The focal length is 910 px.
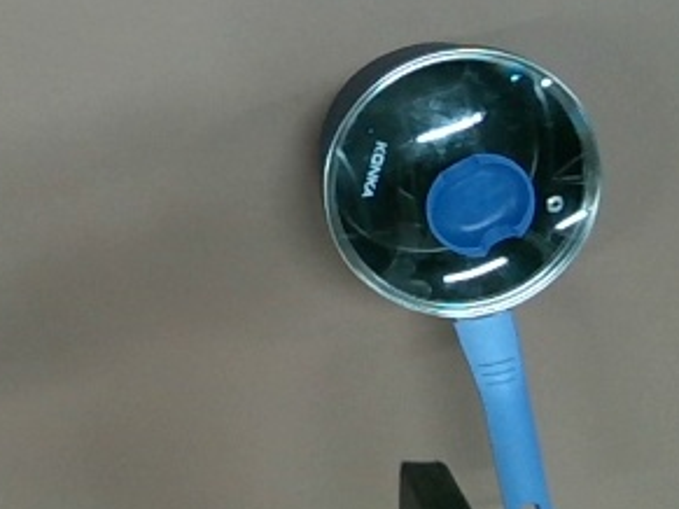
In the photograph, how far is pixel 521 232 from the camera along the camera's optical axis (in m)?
0.519

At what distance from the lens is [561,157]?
56.1 centimetres

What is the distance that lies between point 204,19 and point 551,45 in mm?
239

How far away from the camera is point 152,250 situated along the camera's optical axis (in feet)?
2.136

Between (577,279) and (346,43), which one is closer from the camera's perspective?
(346,43)

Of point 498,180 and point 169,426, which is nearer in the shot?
point 498,180

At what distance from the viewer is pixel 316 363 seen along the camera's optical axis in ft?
2.262

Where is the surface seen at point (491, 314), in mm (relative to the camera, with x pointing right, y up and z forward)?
(93, -36, 597)

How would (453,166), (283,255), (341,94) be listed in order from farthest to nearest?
(283,255) > (341,94) > (453,166)

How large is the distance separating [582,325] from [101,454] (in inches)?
14.59

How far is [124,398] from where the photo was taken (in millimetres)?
683

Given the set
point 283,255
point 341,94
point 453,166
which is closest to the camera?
point 453,166

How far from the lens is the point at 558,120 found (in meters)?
0.556

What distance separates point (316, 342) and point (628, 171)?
0.826ft

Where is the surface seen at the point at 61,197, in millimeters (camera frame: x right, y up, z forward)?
(-200, 40, 632)

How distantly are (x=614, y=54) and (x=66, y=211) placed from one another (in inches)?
15.67

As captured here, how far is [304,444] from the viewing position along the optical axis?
708mm

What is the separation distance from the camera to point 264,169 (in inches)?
25.27

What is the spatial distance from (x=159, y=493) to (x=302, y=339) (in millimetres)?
167

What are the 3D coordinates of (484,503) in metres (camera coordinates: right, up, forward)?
(0.107, -0.188, 0.739)

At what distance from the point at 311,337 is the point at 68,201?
204mm

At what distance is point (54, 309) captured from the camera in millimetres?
656
